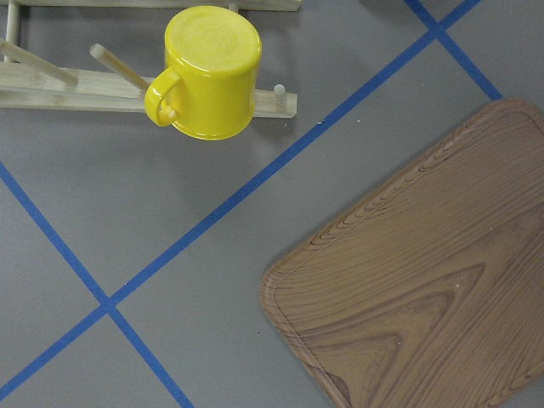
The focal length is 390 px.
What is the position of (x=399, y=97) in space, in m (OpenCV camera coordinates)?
(0.117, -0.100, 0.362)

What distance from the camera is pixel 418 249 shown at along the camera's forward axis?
0.35 m

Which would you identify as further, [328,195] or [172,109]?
[328,195]

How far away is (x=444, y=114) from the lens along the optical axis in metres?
0.36

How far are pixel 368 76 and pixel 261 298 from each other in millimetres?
227

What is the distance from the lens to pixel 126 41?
373 millimetres

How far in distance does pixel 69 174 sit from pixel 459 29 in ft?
1.27

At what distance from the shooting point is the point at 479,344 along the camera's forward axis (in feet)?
1.14

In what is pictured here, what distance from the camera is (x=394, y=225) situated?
1.143ft

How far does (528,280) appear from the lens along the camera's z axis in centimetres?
34.4

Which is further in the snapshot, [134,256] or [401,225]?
[134,256]

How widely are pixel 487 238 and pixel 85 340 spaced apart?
1.247 ft

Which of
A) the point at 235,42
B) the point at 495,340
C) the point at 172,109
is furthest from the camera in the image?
the point at 495,340

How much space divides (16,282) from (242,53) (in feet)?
1.01

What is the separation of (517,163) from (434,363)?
190 mm

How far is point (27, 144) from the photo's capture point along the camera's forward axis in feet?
1.25

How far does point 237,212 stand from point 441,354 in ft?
0.73

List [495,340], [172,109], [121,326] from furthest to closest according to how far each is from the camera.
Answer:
[121,326] > [495,340] > [172,109]

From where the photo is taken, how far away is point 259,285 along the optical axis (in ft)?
1.20

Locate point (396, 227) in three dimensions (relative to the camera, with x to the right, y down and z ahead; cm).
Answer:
(11.0, 1.9, 34.8)

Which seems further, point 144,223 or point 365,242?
point 144,223

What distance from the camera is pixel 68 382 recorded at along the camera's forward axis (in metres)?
0.38

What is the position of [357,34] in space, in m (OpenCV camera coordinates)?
(0.079, -0.158, 0.365)
